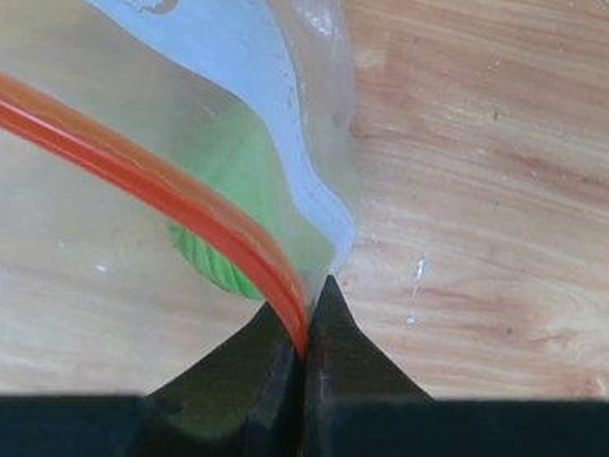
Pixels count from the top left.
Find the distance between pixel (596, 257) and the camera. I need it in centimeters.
39.9 cm
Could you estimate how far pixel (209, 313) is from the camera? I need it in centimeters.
39.0 cm
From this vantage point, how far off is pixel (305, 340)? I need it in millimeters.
105 mm
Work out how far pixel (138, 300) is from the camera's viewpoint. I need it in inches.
15.2 in
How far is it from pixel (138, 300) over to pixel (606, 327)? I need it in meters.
0.293 m
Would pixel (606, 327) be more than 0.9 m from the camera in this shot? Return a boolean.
false
